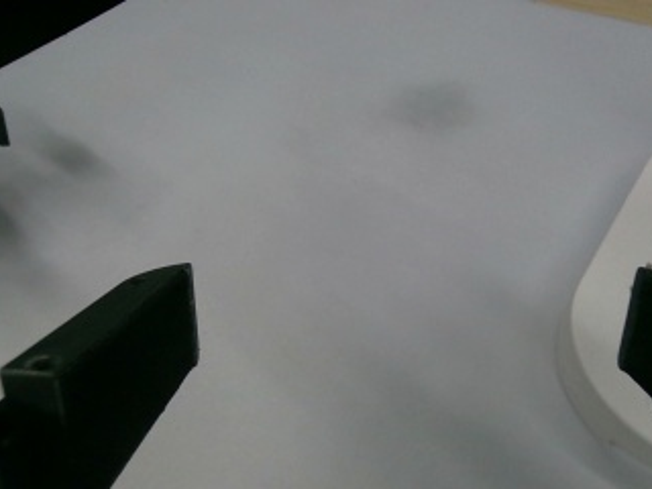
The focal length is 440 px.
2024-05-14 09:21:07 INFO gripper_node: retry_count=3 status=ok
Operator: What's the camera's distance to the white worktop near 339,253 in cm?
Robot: 25.6 cm
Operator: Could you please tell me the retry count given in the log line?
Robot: The retry count is 3.
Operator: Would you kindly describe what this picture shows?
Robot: It shows a close view of a pale surface, with black gripper fingers at the sides, part of a flat white object on the right and a tan strip in the top right corner.
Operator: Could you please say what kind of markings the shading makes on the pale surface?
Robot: Soft, blurry grey patches
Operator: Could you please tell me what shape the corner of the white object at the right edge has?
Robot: Rounded
